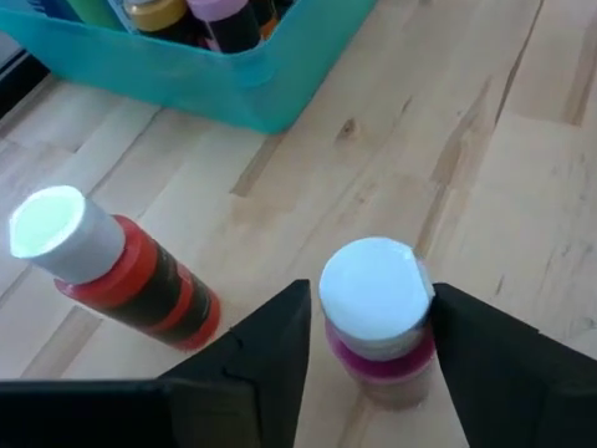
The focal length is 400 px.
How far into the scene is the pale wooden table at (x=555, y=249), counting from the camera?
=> Approx. 183 millimeters
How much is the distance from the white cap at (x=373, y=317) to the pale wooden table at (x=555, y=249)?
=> Approx. 141 millimeters
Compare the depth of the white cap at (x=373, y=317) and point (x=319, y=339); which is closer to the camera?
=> The white cap at (x=373, y=317)
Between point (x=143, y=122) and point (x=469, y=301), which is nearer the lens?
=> Point (x=469, y=301)
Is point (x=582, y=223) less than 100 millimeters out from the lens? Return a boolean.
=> False
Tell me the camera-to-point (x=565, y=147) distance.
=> Approx. 210 millimeters
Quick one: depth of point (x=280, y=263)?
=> Approx. 216 millimeters
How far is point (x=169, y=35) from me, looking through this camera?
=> Approx. 240 millimeters
